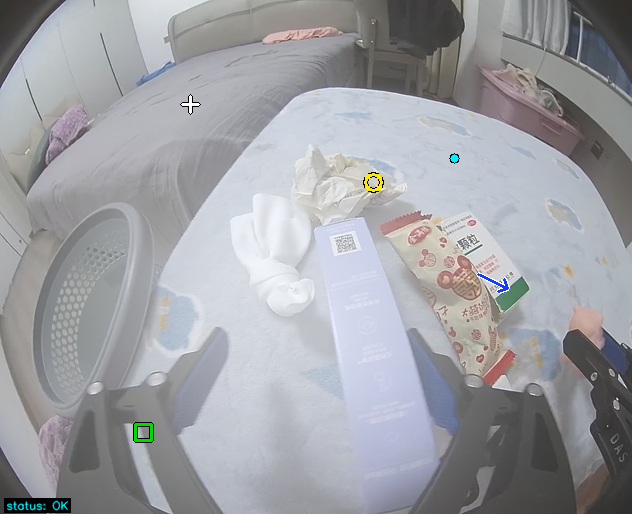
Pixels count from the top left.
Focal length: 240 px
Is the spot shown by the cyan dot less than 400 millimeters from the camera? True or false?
true
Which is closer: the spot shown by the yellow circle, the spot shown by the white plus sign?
spot shown by the yellow circle
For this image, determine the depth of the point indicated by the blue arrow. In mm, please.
125
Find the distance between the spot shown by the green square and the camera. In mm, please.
41
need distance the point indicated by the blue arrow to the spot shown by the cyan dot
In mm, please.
196
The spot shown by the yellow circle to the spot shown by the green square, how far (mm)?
199
